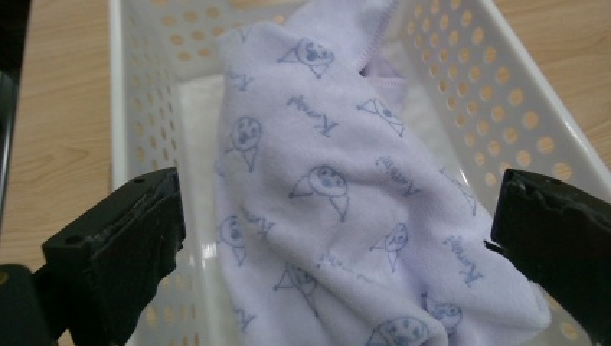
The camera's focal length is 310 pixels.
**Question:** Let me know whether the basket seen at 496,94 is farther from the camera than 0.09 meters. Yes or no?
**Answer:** Yes

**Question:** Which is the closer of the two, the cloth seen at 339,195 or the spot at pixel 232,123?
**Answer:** The cloth seen at 339,195

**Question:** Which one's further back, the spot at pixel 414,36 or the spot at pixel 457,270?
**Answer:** The spot at pixel 414,36

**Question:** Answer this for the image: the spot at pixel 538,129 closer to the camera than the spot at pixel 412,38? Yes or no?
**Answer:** Yes

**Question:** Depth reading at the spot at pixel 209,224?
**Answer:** 0.207 meters

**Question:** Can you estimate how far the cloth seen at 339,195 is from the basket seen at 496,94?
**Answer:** 0.117 meters

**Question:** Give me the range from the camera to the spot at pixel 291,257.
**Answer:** 0.143 meters

